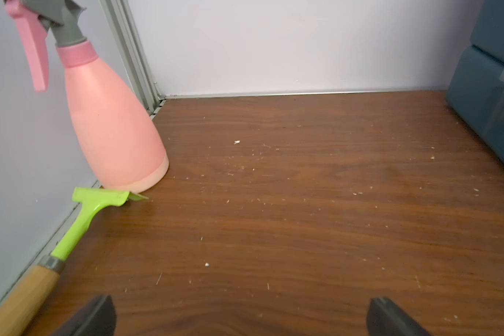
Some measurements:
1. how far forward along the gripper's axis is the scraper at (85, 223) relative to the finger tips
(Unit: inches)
5 in.
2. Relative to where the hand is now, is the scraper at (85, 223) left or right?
Left.
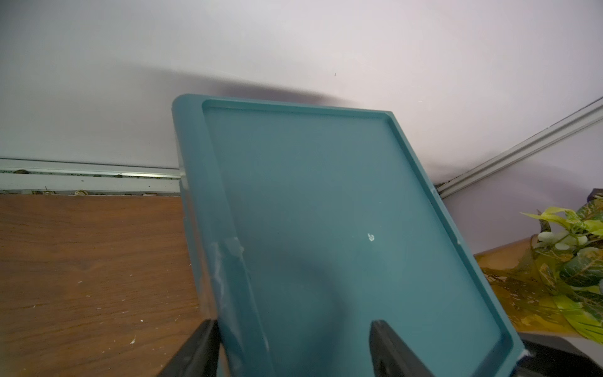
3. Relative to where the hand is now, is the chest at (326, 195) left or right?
Right.
